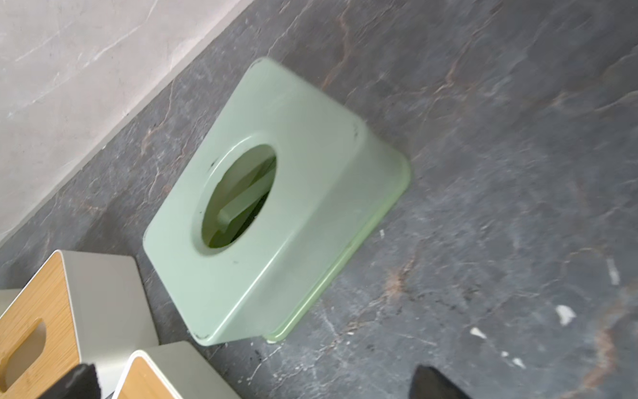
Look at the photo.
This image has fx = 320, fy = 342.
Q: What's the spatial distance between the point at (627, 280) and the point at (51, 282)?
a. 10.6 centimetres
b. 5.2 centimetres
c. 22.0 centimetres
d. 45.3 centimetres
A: d.
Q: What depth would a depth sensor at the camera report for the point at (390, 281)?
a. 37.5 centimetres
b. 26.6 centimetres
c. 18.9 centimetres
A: b.
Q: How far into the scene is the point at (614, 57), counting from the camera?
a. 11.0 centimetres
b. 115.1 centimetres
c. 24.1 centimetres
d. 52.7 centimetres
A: c.
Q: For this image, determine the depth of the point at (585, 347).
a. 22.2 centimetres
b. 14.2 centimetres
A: a.
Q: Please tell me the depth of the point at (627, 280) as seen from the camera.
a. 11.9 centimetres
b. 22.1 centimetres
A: b.
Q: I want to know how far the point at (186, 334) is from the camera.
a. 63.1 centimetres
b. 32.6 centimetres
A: b.
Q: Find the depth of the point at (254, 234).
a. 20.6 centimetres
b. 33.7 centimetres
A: a.
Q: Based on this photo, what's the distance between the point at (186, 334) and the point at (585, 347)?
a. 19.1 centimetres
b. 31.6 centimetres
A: b.
